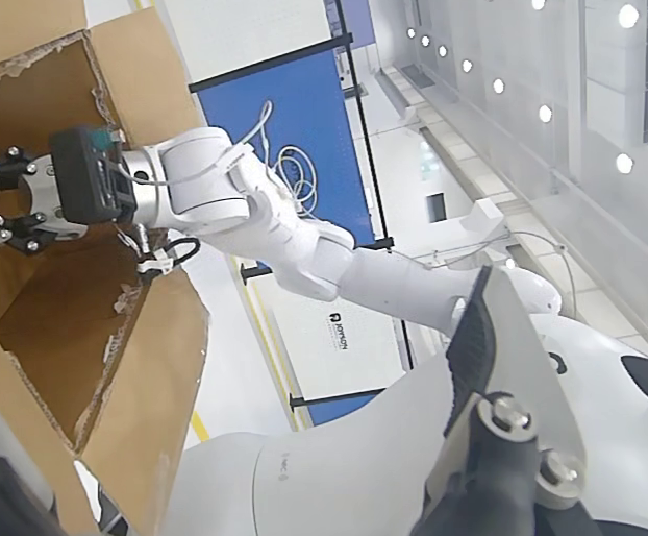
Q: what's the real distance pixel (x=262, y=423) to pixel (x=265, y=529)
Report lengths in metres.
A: ~3.048 metres
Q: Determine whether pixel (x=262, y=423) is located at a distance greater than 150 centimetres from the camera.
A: Yes
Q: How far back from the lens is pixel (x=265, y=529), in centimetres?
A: ~54.8 centimetres
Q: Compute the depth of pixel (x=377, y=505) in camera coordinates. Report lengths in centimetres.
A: ~52.1 centimetres
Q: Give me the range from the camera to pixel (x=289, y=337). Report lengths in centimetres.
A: ~398.1 centimetres
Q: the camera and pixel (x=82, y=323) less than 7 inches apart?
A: No
